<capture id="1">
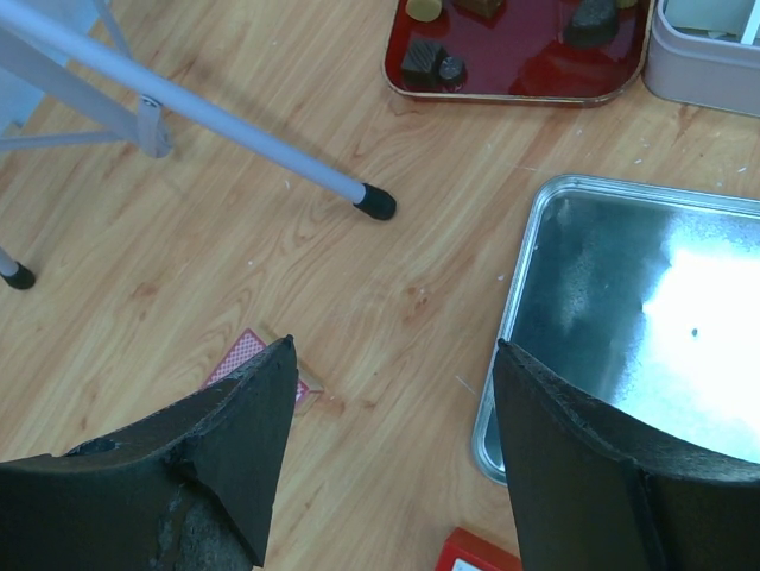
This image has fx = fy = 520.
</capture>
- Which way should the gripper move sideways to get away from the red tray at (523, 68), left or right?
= left
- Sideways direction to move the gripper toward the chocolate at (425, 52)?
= right
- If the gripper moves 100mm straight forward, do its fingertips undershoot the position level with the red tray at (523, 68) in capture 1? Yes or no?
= yes
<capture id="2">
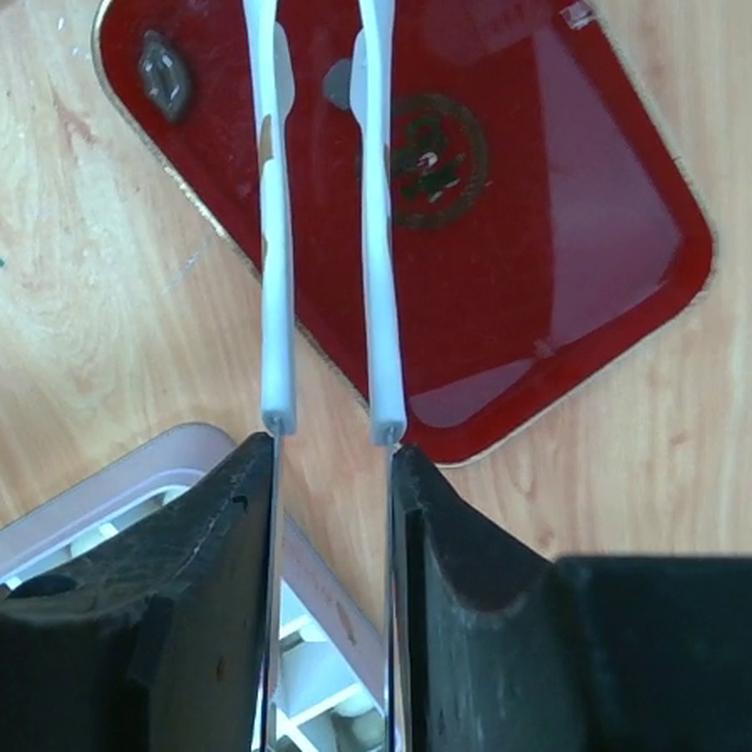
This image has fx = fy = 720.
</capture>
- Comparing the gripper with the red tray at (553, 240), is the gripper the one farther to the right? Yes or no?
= no
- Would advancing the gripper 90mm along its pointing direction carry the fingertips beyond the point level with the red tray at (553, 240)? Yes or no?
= no
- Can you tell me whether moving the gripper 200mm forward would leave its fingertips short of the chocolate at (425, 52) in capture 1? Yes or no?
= yes
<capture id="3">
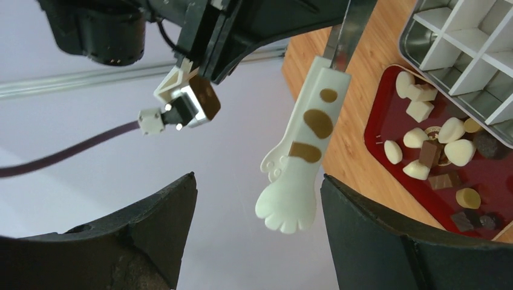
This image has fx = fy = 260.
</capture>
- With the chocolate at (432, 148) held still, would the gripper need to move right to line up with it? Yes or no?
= yes
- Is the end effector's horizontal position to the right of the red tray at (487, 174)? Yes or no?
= no
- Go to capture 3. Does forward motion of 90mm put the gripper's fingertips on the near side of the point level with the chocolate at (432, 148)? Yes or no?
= yes
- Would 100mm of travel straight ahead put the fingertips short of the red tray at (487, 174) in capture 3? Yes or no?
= no
